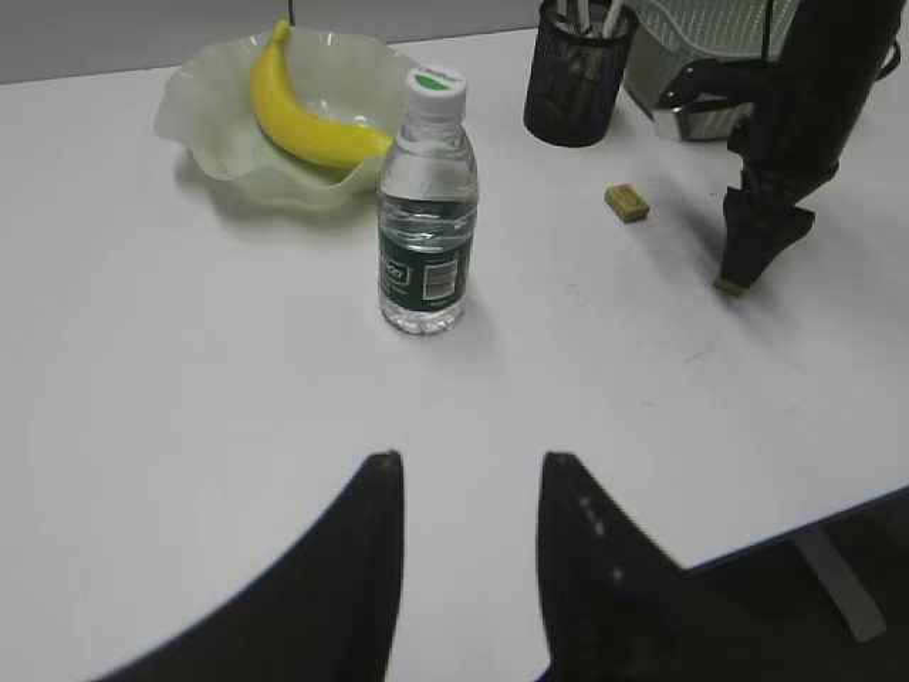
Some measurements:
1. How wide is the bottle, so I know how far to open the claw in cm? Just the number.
5.4
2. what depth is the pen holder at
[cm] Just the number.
56.7
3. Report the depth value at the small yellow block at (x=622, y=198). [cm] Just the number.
55.5
